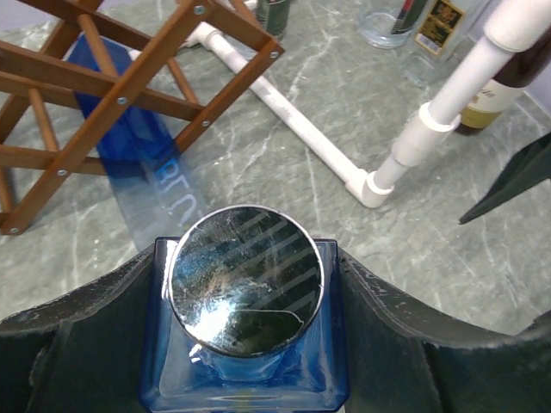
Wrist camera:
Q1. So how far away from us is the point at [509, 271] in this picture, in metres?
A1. 0.475

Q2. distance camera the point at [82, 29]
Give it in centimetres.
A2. 35.4

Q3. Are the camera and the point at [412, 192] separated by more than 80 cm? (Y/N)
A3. N.

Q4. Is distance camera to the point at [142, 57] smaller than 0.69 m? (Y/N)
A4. Y.

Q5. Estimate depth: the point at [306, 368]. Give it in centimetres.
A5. 11.2

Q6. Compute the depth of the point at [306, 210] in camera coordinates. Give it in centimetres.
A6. 47.5

